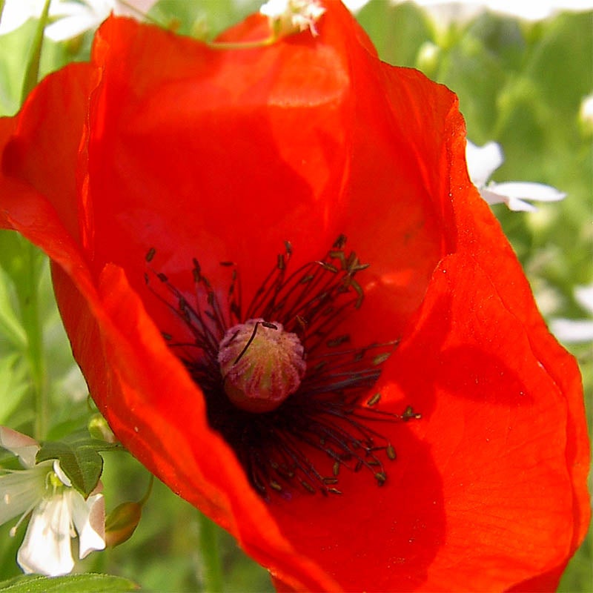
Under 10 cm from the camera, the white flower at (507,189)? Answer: No
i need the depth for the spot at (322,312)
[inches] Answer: 7.0 in
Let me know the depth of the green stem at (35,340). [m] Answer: 0.164 m
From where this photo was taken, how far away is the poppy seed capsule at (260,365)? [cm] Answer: 16.9 cm
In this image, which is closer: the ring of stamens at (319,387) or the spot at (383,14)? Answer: The ring of stamens at (319,387)
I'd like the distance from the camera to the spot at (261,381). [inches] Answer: 6.7 in
